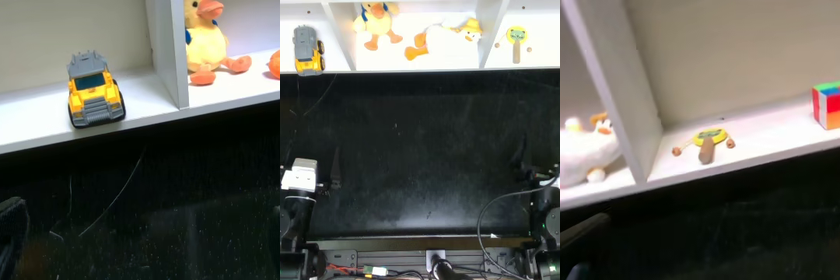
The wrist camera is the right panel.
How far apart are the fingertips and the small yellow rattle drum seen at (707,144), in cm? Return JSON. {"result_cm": 26.2}
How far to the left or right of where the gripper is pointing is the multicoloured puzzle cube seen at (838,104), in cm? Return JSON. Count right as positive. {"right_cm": 13.3}
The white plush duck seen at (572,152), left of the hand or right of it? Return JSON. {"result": "left"}
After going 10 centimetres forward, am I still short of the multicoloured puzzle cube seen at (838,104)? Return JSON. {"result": true}
